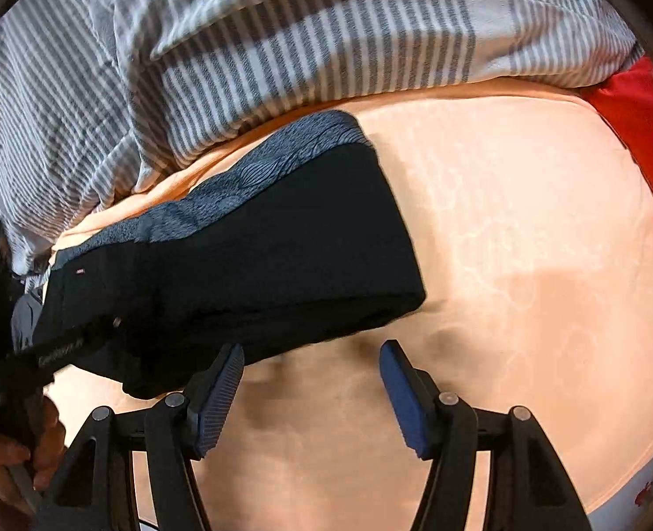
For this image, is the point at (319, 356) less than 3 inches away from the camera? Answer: no
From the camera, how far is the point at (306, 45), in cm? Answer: I'd say 16.3 centimetres.
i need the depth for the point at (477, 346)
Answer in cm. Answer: Roughly 13.7 centimetres from the viewpoint.
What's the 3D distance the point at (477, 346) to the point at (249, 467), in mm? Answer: It's about 172 millimetres.
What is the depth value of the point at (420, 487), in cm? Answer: I'd say 11.3 centimetres.
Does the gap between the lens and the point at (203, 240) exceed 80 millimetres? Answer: yes
